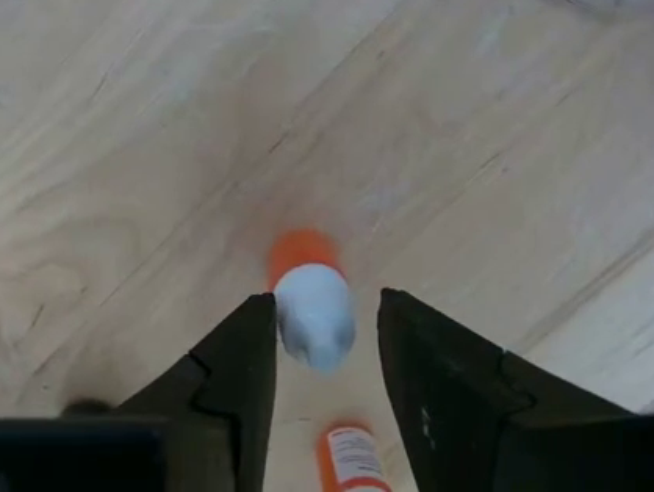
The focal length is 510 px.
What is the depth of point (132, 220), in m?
0.133
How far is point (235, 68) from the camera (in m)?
0.125
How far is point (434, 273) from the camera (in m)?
0.143
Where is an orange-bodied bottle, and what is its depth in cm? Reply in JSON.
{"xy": [351, 466], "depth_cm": 14.0}
